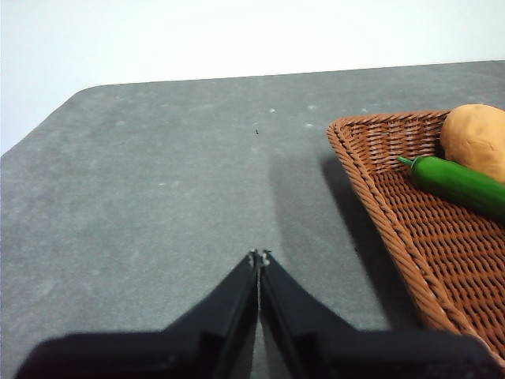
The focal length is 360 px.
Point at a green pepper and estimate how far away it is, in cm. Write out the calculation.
Pixel: (444, 178)
Edge pixels: (447, 199), (461, 165)
Size in pixels = √((461 − 447)² + (199 − 165)²) = 37 px
Physical size ≈ 3.1 cm
Distance = focal length × physical size / size in pixels = 360 × 3.1 / 37 = 30.2 cm
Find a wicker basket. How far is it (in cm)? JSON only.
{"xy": [446, 249], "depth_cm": 27.4}
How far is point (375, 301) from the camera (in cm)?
25.4
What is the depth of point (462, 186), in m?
0.306
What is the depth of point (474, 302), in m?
0.232
